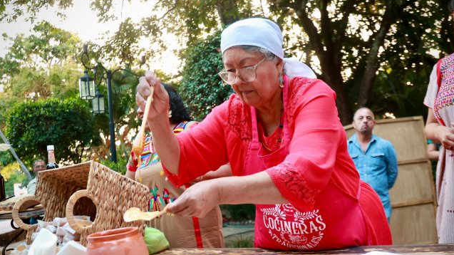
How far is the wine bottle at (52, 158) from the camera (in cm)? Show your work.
Endpoints: (49, 145), (53, 168)
Actual size ≈ 14.9 cm
Apparent size = √((53 − 49)² + (168 − 145)²) = 23 px
Focal length ≈ 370 px
Distance from the camera = focal length × actual size / apparent size = 370 × 14.9 / 23 = 239.7 cm
